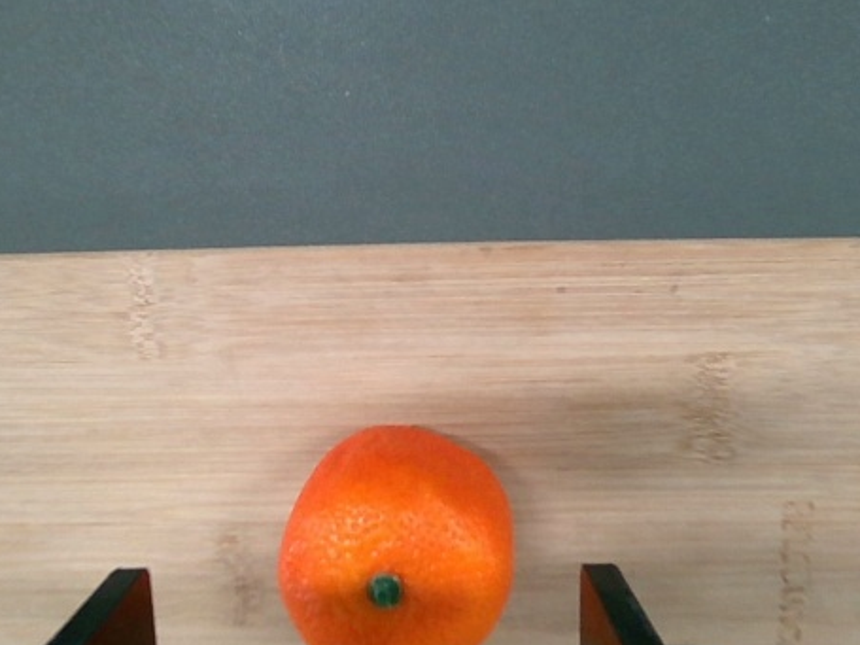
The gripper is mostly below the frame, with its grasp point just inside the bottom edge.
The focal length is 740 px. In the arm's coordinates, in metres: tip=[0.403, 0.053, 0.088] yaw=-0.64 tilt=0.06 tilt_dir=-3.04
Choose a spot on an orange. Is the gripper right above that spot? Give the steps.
Orange: at (395, 545)
Spot straight below the gripper: (380, 564)
Error right in the image ≈ 0.004 m
Error up in the image ≈ 0.004 m
Image right, in the arm's axes = (cos(yaw), sin(yaw)) = (cos(-0.64), sin(-0.64)) = (0.802, -0.597)
Image up, in the arm's axes = (-sin(yaw), cos(yaw)) = (0.597, 0.802)
Move = error right × image right + error up × image up = 0.004 × (0.802, -0.597) + 0.004 × (0.597, 0.802) = (0.006, 0.001) m
Goal = tip + move = (0.403, 0.053) + (0.006, 0.001) = (0.409, 0.054) m
Length of the move = √(0.006² + 0.001²) = 0.006 m
Lined up (within 0.02 m)? 0.006 < 0.02, so yes
